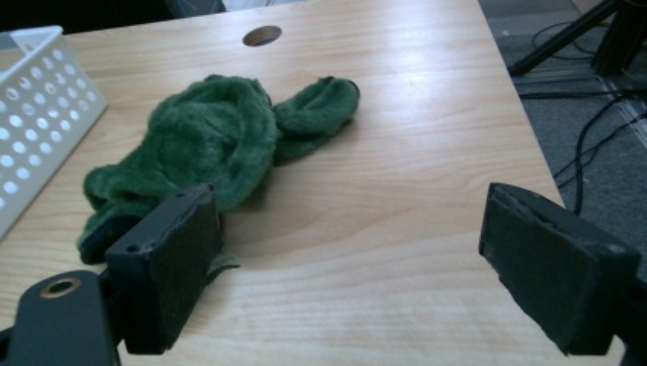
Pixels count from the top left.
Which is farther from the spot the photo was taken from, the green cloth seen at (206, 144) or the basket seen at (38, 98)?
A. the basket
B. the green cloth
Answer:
A
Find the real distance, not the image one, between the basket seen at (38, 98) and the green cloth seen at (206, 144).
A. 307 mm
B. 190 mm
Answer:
B
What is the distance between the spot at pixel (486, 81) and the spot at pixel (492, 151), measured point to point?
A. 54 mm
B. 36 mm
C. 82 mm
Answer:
C
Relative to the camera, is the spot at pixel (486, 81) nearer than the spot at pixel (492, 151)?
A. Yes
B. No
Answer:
B
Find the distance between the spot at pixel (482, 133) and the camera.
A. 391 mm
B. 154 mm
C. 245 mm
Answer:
C
